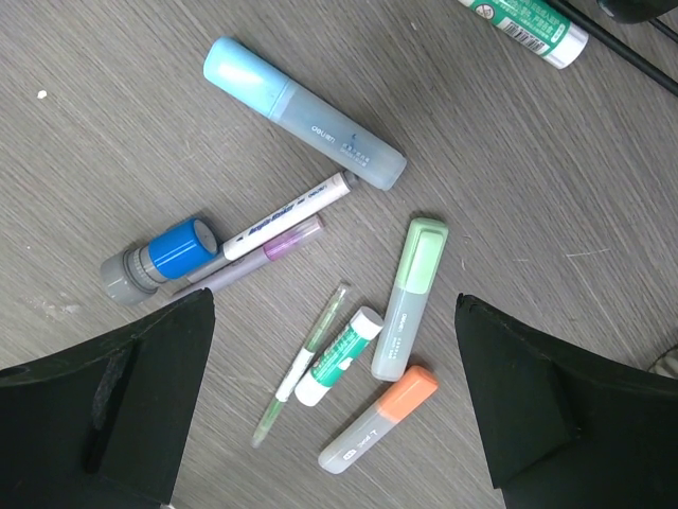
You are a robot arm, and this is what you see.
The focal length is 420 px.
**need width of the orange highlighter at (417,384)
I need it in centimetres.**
2.3 cm

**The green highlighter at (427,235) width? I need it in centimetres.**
2.2 cm

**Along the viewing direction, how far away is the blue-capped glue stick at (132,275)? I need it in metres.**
0.238 m

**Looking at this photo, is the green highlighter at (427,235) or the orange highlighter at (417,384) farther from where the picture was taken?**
The orange highlighter

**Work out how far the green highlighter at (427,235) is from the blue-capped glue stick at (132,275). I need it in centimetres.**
17.3 cm

